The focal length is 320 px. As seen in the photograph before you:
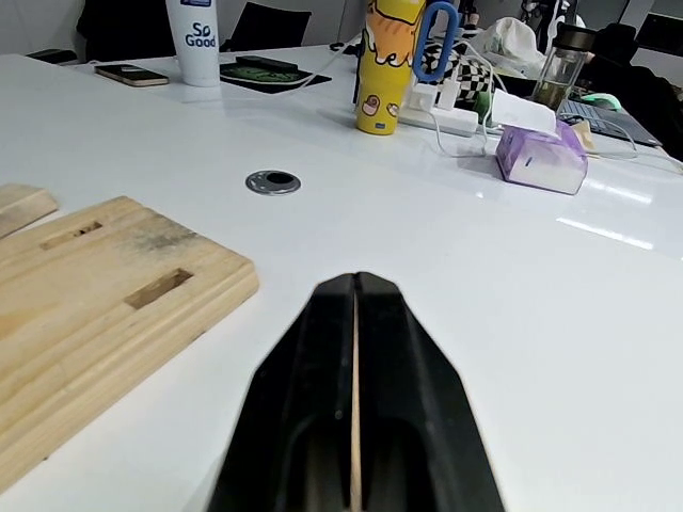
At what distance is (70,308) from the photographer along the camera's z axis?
16.5 cm

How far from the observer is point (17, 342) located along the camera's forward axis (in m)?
0.147

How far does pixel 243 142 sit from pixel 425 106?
34.0 cm

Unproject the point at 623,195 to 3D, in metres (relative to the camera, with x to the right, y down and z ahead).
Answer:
(0.395, -0.108, 0.463)

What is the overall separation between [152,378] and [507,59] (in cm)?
157.0

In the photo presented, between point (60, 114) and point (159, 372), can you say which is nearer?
point (159, 372)

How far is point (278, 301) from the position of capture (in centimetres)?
21.8

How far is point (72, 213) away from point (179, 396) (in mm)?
164

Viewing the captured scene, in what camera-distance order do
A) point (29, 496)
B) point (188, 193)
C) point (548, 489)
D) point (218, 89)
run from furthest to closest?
point (218, 89), point (188, 193), point (548, 489), point (29, 496)

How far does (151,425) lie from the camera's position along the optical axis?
149 millimetres

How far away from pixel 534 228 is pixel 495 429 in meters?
0.253

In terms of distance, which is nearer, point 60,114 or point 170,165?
point 170,165

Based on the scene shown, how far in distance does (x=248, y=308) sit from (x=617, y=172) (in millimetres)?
649

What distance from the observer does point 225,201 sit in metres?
0.312

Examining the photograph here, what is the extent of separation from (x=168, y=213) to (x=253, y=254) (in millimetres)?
94

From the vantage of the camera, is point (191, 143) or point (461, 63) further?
point (461, 63)

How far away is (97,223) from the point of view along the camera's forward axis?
0.735 feet

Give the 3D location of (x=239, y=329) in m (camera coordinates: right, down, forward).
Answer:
(-0.066, 0.035, 0.197)

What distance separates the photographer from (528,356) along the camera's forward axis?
21.0 cm

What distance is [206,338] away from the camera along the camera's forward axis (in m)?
0.189

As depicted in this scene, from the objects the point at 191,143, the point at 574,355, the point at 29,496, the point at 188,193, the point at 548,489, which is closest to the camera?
the point at 29,496

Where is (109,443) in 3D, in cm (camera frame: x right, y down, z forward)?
(-10.4, 7.5, 14.1)

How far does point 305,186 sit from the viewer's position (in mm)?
359
